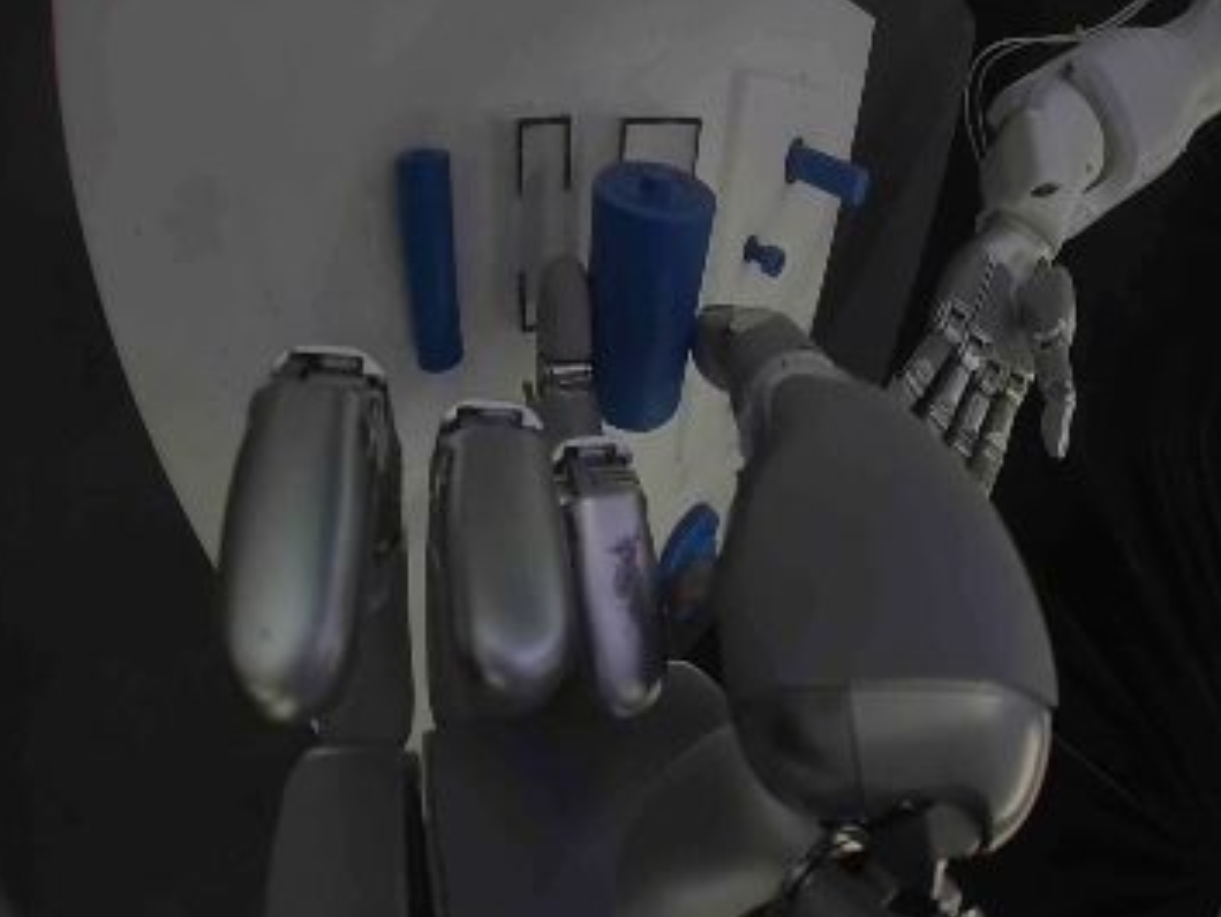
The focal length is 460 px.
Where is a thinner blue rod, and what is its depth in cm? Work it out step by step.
Location: (430, 254)
Endpoints: (421, 149), (437, 370)
Size in the image = sqrt((437 - 421)^2 + (370 - 149)^2) = 222 px
Real size: about 5.2 cm
Distance = focal length * real size / size in the image = 460 * 5.2 / 222 = 10.8 cm
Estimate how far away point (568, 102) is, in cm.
13.8
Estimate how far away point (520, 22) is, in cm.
11.5
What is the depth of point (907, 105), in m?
0.373
